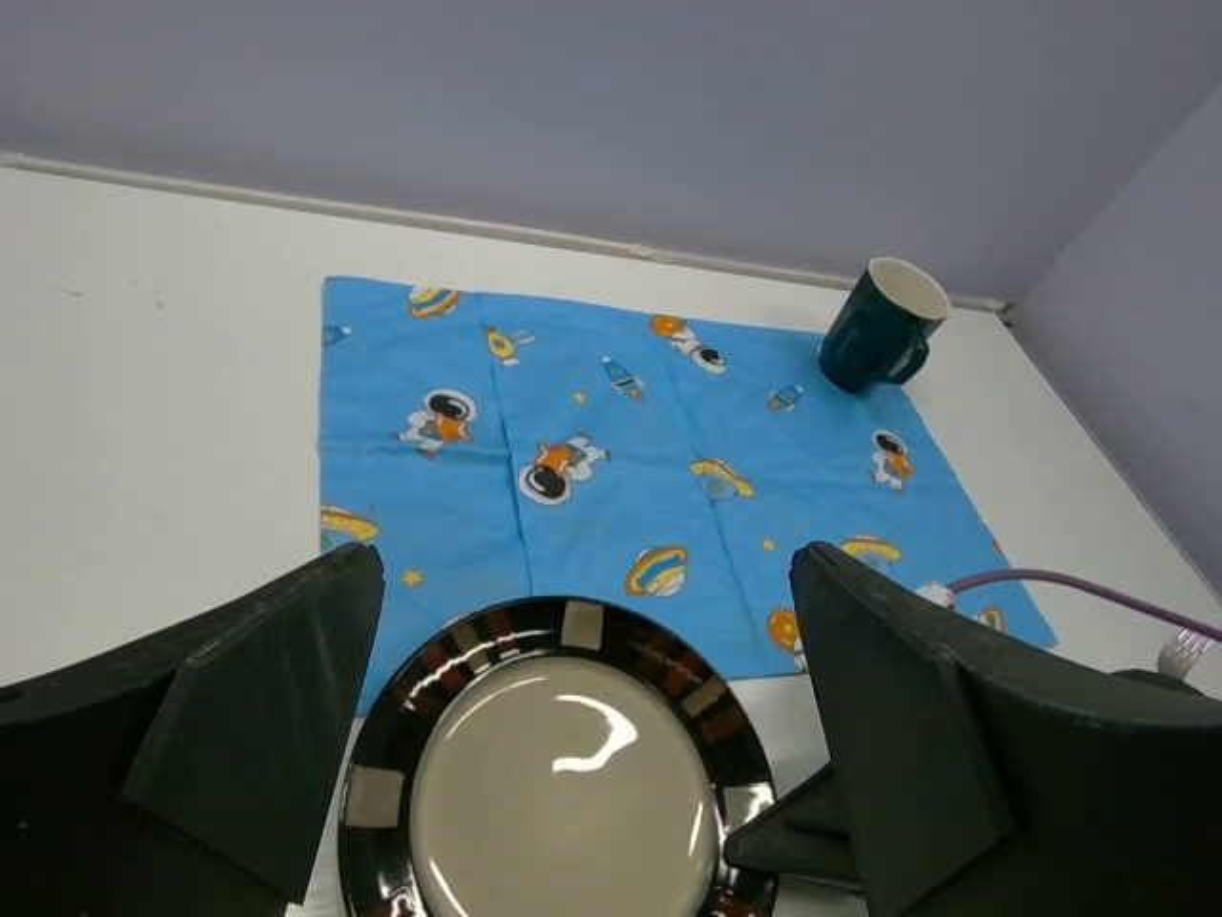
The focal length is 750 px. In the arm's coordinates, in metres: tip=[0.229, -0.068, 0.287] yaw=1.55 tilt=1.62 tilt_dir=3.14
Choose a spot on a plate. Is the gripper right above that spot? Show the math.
Plate: at (554, 763)
Where the gripper would land: (419, 883)
Offset right in the picture: about 0.062 m
Offset up in the picture: about 0.064 m
Picture right, in the arm's axes = (cos(yaw), sin(yaw)) = (cos(1.55), sin(1.55)) = (0.021, 1.000)
Picture up, in the arm's axes = (-sin(yaw), cos(yaw)) = (-1.000, 0.021)
Move = offset right * picture right + offset up * picture up = 0.062 * (0.021, 1.000) + 0.064 * (-1.000, 0.021) = (-0.063, 0.063) m
Goal = tip + move = (0.229, -0.068) + (-0.063, 0.063) = (0.166, -0.005) m
Length of the move = sqrt((-0.063)^2 + 0.063^2) = 0.089 m
Lined up (within 0.02 m)? 0.089 >= 0.02, so no
